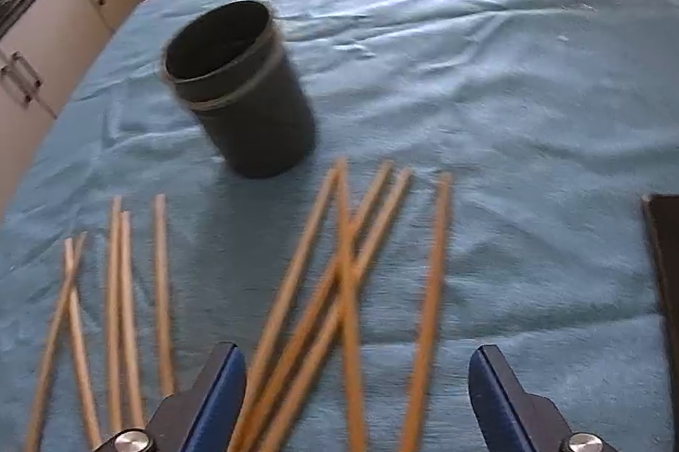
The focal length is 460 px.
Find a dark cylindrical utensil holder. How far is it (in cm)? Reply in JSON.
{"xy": [244, 88], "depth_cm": 25.1}
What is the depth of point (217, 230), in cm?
30.5
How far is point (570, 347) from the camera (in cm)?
20.7
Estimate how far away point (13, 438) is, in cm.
25.2
